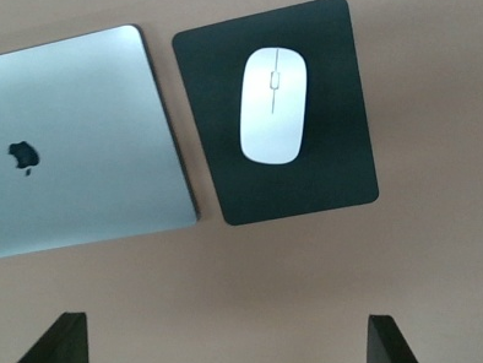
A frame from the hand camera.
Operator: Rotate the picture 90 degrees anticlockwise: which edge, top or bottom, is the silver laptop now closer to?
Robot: bottom
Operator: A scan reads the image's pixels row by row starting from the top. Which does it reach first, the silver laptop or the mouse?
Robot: the mouse
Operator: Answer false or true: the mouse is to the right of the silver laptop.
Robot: true
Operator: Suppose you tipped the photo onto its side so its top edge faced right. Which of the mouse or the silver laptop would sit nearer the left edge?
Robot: the silver laptop
